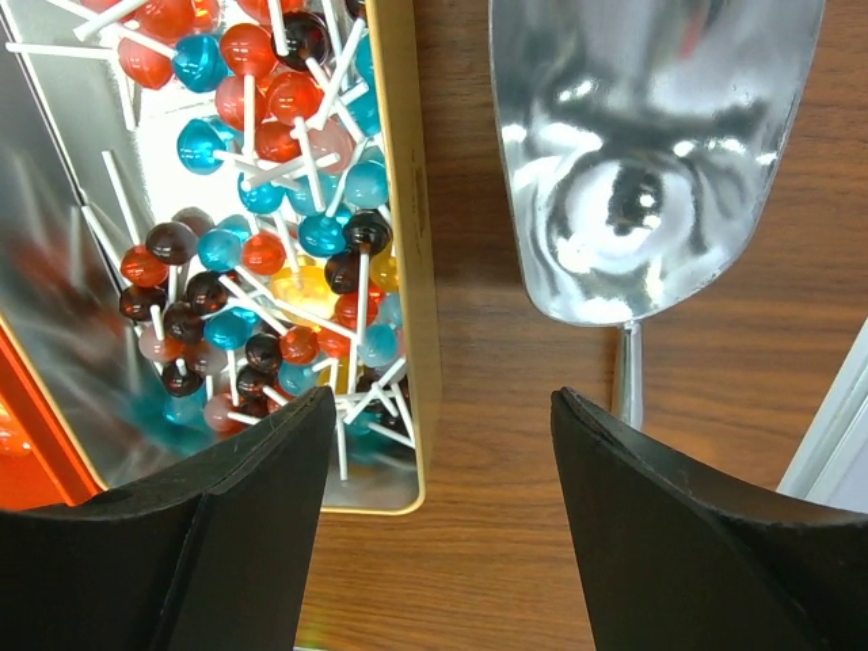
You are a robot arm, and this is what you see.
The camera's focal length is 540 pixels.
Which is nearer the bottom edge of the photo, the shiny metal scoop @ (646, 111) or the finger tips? the finger tips
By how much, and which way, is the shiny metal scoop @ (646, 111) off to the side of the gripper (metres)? 0.047 m right
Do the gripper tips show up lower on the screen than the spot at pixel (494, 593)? no
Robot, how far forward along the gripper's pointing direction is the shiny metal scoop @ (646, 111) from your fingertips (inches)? 1.4 in
